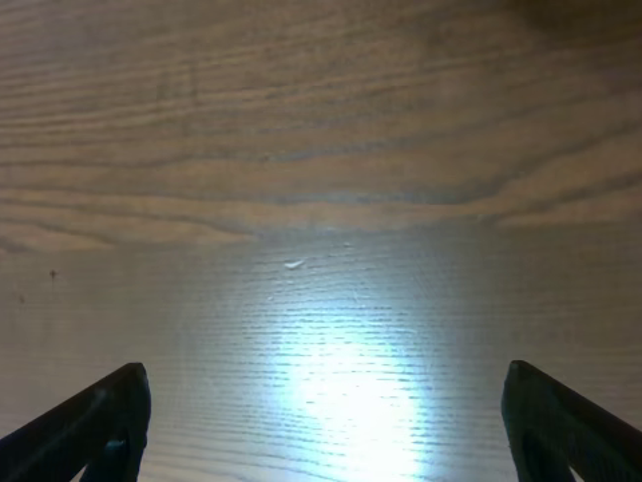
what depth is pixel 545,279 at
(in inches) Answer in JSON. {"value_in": 9.1}
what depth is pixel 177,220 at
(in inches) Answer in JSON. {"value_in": 10.9}
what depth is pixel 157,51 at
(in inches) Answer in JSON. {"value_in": 10.2}
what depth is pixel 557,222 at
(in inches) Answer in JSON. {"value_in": 8.8}
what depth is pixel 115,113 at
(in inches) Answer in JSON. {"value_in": 10.8}
